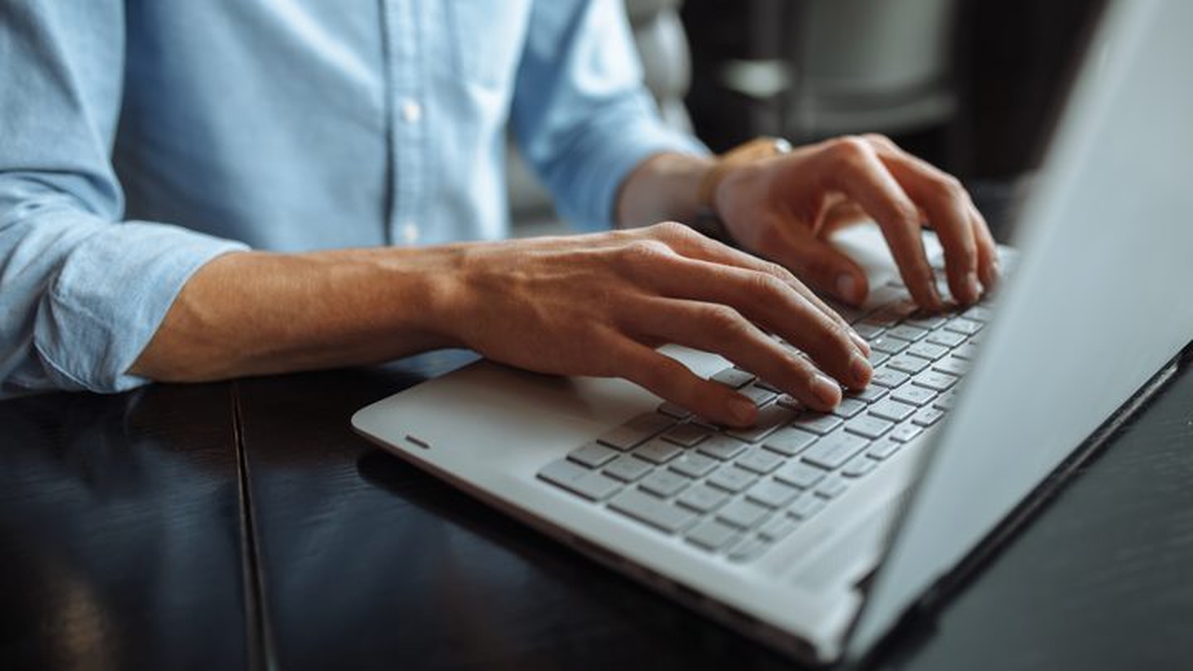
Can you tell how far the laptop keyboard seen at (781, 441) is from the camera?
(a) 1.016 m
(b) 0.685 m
(b) 0.685 m
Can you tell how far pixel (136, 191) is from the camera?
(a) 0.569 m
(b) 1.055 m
(b) 1.055 m
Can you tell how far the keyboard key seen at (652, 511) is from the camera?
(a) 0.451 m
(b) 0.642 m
(b) 0.642 m
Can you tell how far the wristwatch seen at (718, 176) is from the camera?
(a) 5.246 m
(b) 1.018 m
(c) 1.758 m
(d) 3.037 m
(b) 1.018 m
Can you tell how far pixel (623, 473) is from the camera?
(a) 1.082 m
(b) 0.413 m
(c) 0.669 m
(c) 0.669 m
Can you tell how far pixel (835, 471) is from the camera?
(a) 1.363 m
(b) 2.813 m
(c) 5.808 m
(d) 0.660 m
(d) 0.660 m
